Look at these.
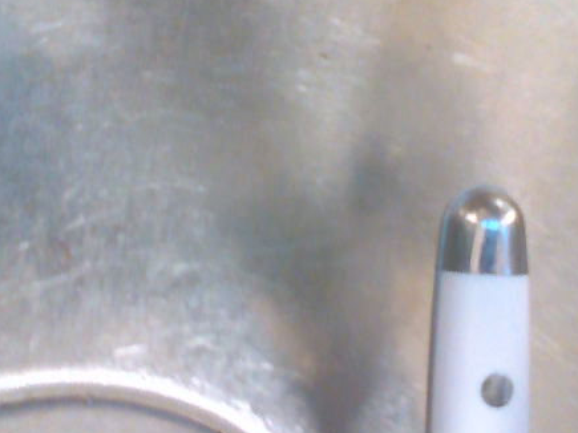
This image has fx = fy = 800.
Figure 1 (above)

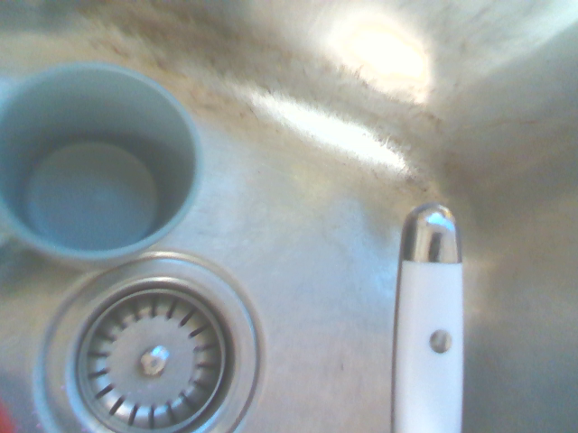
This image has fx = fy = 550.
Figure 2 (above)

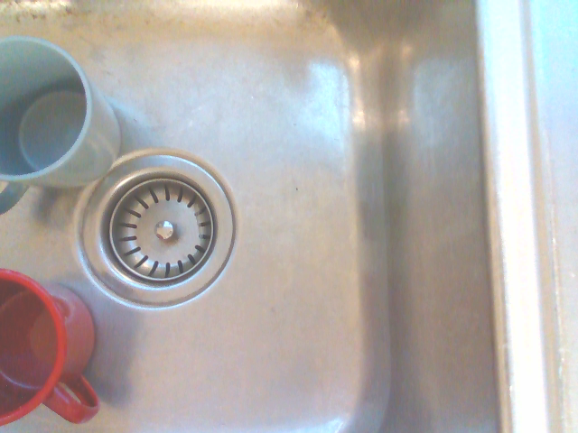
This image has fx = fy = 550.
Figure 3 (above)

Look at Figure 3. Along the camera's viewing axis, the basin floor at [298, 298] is 40.4cm out.
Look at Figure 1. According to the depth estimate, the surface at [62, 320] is 13.9cm from the camera.
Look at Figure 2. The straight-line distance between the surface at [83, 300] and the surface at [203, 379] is 8.2cm.
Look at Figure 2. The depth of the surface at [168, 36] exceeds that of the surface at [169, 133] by 6.2cm.
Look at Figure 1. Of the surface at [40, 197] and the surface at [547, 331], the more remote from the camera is the surface at [547, 331].
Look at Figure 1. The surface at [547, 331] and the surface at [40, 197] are 9.9cm apart.
